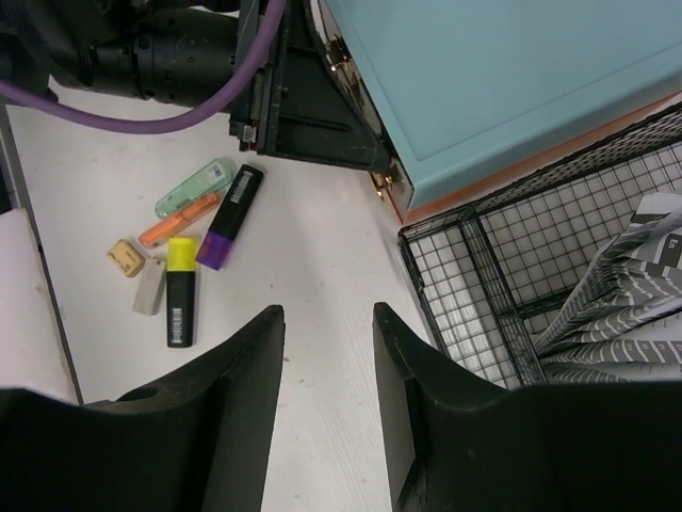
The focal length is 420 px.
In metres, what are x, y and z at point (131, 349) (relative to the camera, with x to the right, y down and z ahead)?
(-0.207, 0.089, 0.410)

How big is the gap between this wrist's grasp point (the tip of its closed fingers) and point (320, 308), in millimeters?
250

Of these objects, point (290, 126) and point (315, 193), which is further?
point (315, 193)

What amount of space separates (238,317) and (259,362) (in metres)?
0.310

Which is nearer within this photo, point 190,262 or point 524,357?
point 524,357

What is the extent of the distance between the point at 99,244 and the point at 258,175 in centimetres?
17.9

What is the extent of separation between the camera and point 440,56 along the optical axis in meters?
0.259

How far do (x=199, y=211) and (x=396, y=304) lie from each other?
0.207 metres

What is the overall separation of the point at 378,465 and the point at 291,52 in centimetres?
34.1

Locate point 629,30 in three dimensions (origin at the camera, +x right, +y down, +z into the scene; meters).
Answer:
(0.171, -0.137, 0.249)

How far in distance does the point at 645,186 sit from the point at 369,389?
312mm

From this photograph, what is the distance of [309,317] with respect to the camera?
39.7 cm

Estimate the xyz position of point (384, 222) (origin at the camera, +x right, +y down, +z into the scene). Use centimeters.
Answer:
(3.9, -3.4, 39.8)

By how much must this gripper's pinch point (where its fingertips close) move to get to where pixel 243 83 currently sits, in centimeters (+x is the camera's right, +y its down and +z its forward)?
(-4.7, -11.2, 7.2)

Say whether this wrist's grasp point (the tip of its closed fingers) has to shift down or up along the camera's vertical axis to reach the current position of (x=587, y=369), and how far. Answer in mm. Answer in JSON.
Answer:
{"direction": "down", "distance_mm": 50}

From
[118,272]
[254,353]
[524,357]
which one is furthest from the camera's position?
[118,272]

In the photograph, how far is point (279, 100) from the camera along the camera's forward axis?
0.233m

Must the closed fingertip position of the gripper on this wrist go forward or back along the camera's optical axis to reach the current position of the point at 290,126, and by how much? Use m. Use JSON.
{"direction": "forward", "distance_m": 0.099}

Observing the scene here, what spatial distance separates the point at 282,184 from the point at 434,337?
204 millimetres

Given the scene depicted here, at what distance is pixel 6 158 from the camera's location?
1.441 feet

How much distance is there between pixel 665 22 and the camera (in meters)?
0.248

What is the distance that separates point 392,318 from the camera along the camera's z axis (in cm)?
12.7

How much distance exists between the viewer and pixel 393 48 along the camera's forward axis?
0.858ft

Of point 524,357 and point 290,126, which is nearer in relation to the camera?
point 290,126

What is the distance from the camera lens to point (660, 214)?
0.160 metres

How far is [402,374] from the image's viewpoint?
85 mm

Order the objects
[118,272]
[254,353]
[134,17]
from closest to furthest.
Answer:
[254,353] → [134,17] → [118,272]
